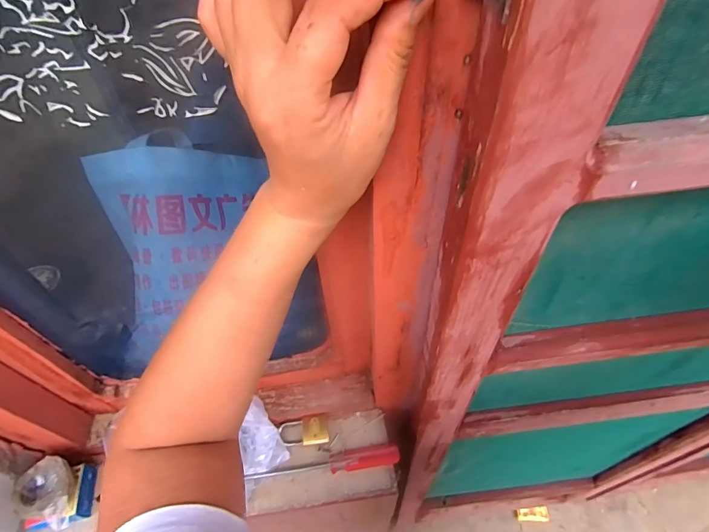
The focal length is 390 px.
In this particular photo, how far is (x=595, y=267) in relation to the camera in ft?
0.980

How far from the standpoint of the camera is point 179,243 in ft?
1.517

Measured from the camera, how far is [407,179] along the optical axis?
237 millimetres

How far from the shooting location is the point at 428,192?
249 mm

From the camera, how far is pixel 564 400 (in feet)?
1.747

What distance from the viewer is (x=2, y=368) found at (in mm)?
400

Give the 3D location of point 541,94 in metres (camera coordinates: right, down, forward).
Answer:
(0.075, -0.069, 0.157)

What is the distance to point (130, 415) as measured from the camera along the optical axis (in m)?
0.274

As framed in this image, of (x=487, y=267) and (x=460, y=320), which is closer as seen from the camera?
(x=487, y=267)

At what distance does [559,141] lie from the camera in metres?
0.174

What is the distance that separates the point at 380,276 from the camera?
0.310m

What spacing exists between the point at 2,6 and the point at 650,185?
0.333 m

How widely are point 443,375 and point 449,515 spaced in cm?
125.8

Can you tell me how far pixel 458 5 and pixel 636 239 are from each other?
0.214 meters

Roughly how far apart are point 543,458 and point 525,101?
3.587ft

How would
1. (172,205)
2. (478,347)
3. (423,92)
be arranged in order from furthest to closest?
1. (172,205)
2. (478,347)
3. (423,92)

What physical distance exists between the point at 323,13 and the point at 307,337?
1.694 ft

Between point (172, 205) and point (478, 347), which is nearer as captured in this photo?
point (478, 347)

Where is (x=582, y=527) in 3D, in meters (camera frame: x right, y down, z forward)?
(0.747, 0.858, 1.284)

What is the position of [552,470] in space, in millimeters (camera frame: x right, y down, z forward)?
(512, 530, 1015)

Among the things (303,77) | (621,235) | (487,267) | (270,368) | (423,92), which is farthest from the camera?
(270,368)

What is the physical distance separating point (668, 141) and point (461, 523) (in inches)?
57.90
